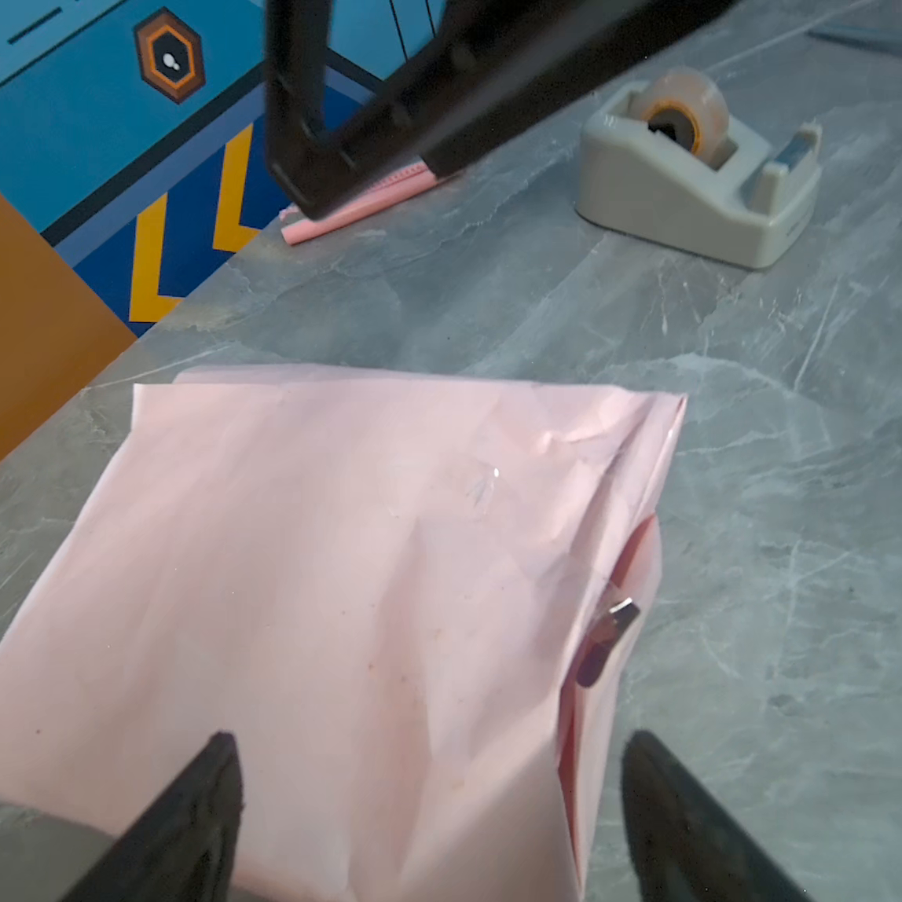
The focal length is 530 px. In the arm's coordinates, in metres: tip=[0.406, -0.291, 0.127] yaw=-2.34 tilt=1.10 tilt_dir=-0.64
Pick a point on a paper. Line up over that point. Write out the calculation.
Paper: at (350, 570)
Going straight down, the gripper lands at: (465, 788)
Offset right in the image: about -0.032 m
Offset up in the image: about 0.053 m
Image right, in the arm's axes = (cos(yaw), sin(yaw)) = (cos(-2.34), sin(-2.34)) = (-0.696, -0.718)
Image up, in the arm's axes = (-sin(yaw), cos(yaw)) = (0.718, -0.696)
Move = offset right * image right + offset up * image up = -0.032 * (-0.696, -0.718) + 0.053 * (0.718, -0.696) = (0.060, -0.014) m
Target = tip + move = (0.406, -0.291) + (0.060, -0.014) = (0.466, -0.305) m
Length of the move = sqrt(0.060^2 + (-0.014)^2) = 0.062 m
Already lined up (within 0.02 m)? 0.062 >= 0.02, so no
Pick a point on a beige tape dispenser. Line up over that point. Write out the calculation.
Beige tape dispenser: at (695, 197)
Going straight down, the gripper lands at: (465, 788)
Offset right in the image: about 0.122 m
Offset up in the image: about 0.239 m
Image right, in the arm's axes = (cos(yaw), sin(yaw)) = (cos(-2.34), sin(-2.34)) = (-0.696, -0.718)
Image up, in the arm's axes = (-sin(yaw), cos(yaw)) = (0.718, -0.696)
Move = offset right * image right + offset up * image up = 0.122 * (-0.696, -0.718) + 0.239 * (0.718, -0.696) = (0.087, -0.254) m
Target = tip + move = (0.406, -0.291) + (0.087, -0.254) = (0.493, -0.545) m
Length of the move = sqrt(0.087^2 + (-0.254)^2) = 0.268 m
Already lined up (within 0.02 m)? 0.268 >= 0.02, so no
